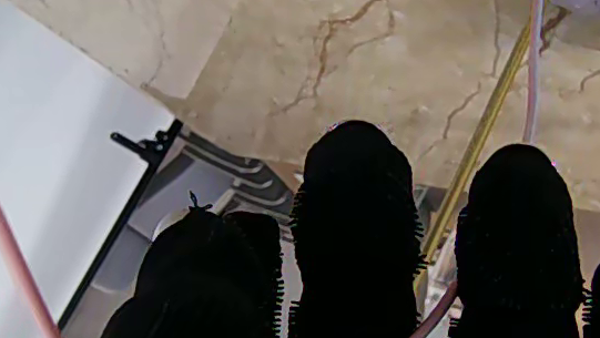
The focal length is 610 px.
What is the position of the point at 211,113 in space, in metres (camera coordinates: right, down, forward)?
(-0.110, -0.068, 0.788)

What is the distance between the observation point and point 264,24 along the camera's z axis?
1.545 feet

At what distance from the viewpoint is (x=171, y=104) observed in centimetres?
84.2

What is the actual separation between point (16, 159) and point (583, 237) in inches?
56.03

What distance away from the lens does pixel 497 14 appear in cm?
31.6

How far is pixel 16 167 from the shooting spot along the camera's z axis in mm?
1568

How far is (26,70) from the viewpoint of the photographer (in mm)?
1555

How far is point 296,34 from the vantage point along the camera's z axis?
1.503 ft

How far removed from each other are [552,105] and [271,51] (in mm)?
237

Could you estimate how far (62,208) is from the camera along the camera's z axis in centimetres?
164.2

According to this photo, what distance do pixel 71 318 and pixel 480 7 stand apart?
2.733 feet

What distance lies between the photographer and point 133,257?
3.165ft

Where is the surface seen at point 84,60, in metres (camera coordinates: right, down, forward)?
(-0.549, -0.276, 1.646)

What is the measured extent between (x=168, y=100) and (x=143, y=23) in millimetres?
241

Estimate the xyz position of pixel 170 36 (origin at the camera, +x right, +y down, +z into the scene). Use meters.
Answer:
(-0.121, -0.125, 0.600)

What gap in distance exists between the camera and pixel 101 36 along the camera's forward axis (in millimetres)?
712

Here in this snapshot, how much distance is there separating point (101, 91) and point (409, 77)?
4.546ft

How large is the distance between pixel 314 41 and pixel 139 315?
1.271 ft
